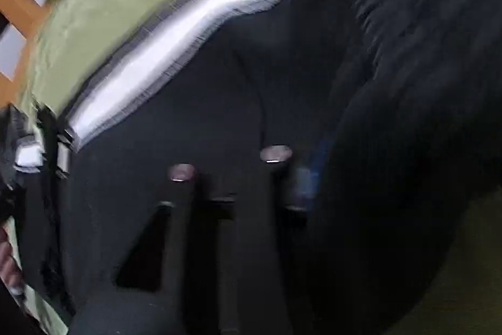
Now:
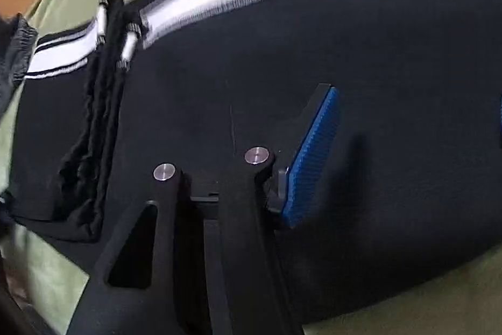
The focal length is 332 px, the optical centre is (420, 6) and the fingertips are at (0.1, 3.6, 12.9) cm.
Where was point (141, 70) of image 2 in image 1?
[77, 175]
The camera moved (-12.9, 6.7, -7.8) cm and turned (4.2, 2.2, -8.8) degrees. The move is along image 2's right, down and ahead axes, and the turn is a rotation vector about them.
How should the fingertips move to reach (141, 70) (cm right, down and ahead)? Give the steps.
In image 1: (77, 175)
Lens distortion: too large to triangulate
Estimated depth ≈ 17.7 cm
Right of the camera ≈ -20.6 cm
Down from the camera ≈ 4.7 cm
Offset = (right, down, depth) - fingertips = (-20.6, 4.7, 17.7) - (0.1, 3.6, 12.9) = (-20.7, 1.1, 4.8) cm
If I closed now, would that point be between the fingertips? no
